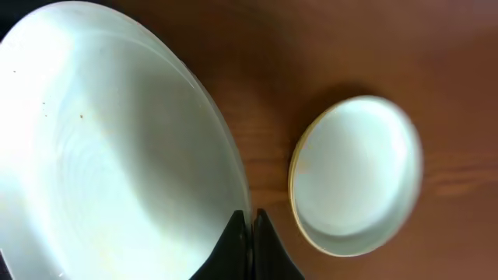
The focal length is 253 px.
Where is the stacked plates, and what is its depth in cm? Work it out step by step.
Location: (354, 187)
Edges: (355, 97), (355, 256)
Apparent span = 256 − 97 = 159 px
Real span ≈ 19.2 cm
Depth = focal length × real span / apparent span = 253 × 19.2 / 159 = 30.6 cm
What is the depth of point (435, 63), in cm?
36.2
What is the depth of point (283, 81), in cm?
27.3
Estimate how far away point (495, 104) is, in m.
0.423
